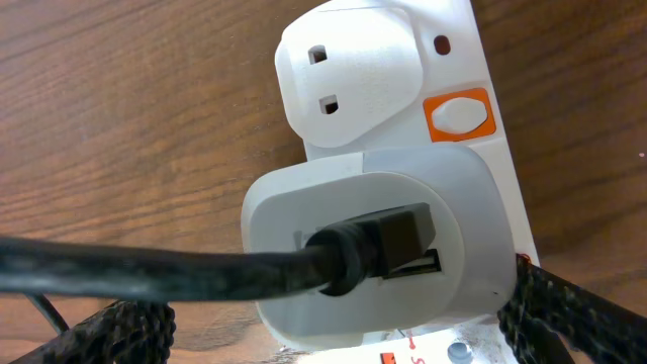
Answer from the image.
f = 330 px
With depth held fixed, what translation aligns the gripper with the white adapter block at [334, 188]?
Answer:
right: 0.003 m; up: 0.037 m
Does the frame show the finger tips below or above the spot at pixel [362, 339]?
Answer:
above
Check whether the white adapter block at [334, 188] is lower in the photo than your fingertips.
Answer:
no
